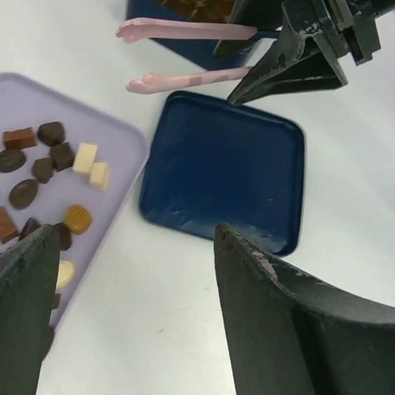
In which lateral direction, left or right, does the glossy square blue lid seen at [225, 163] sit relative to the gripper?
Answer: right
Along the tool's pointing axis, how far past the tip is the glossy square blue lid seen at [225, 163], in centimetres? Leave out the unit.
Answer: 23.4
